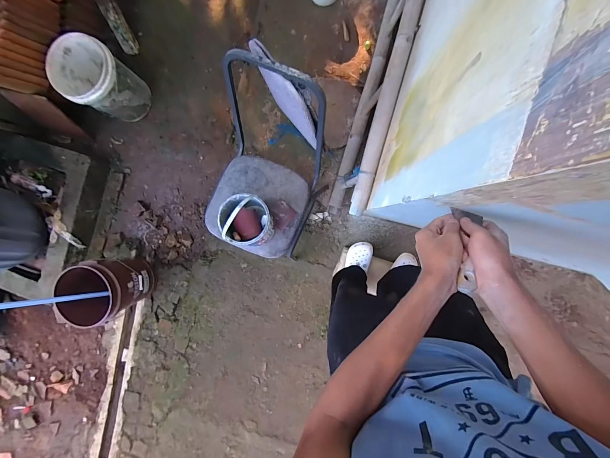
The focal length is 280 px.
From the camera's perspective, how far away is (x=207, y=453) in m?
1.719

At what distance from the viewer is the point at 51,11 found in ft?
4.362

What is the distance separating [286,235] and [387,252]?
662mm

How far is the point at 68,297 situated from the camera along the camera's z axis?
1.388 metres

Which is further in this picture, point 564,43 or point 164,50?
point 164,50

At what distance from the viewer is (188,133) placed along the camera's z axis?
1.640m

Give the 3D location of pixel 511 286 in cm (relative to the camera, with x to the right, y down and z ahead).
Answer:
(27.6, 7.7, 37.1)

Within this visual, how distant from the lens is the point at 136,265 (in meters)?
1.524

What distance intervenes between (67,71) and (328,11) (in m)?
1.363

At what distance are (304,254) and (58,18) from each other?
1.705m

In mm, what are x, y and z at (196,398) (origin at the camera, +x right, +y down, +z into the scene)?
(-657, 1022, 1678)

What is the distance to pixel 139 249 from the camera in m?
1.690

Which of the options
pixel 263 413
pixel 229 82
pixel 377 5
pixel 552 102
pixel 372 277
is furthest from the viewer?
pixel 263 413

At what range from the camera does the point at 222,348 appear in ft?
5.467

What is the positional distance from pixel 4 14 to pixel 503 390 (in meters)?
2.042

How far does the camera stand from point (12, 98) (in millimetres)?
1379

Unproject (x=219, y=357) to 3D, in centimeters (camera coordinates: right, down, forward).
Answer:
(-51.2, 77.4, 167.2)

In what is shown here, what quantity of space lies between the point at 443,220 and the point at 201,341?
5.288 feet

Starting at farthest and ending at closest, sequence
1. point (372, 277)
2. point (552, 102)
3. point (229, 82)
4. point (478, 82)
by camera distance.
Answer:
point (372, 277) → point (229, 82) → point (478, 82) → point (552, 102)

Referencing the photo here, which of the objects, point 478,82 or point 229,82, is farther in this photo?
point 229,82

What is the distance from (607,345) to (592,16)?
205.3 cm

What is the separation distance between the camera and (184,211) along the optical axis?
1691mm
